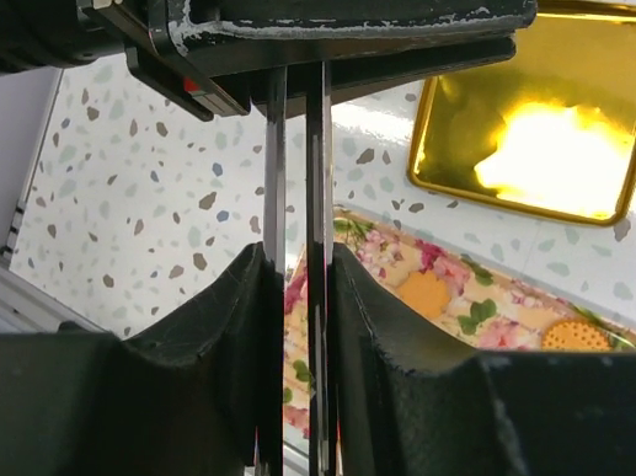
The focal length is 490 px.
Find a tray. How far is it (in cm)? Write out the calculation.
Location: (539, 133)
Opposite edges: (516, 210), (563, 0)
Size in the image = √((563 − 516)² + (210 − 0)²) = 215 px
True size ≈ 17.9 cm
Distance = focal length × true size ÷ size in the image = 490 × 17.9 ÷ 215 = 40.8 cm
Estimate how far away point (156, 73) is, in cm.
12.4
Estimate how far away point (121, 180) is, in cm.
58.4
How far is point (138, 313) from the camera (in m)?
0.564
